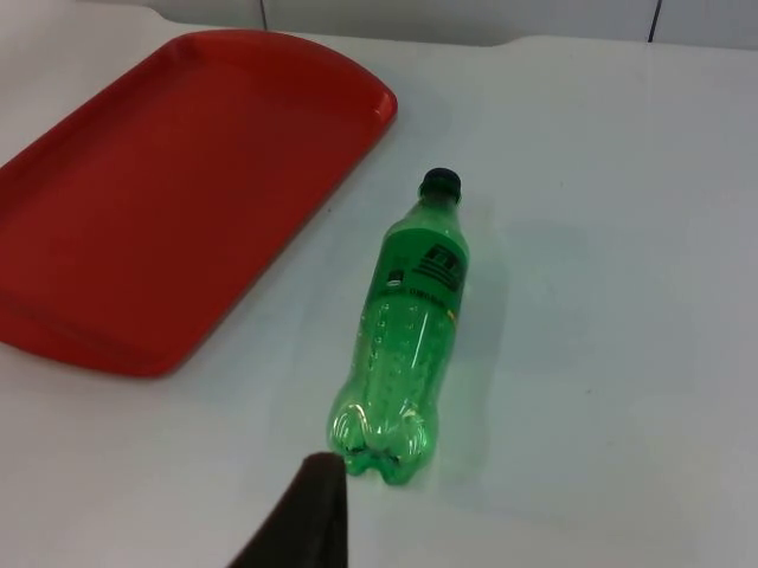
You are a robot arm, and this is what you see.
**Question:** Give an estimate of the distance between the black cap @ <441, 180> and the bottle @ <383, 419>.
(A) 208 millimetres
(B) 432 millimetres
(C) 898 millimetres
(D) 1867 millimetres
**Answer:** A

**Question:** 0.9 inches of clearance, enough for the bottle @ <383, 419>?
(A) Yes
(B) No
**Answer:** B

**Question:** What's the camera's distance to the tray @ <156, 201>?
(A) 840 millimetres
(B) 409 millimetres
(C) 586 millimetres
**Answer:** C

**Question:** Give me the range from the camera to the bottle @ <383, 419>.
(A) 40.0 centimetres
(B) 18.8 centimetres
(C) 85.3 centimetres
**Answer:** A

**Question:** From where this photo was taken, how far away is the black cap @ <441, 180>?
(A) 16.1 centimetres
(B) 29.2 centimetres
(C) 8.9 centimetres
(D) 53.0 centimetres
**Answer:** D

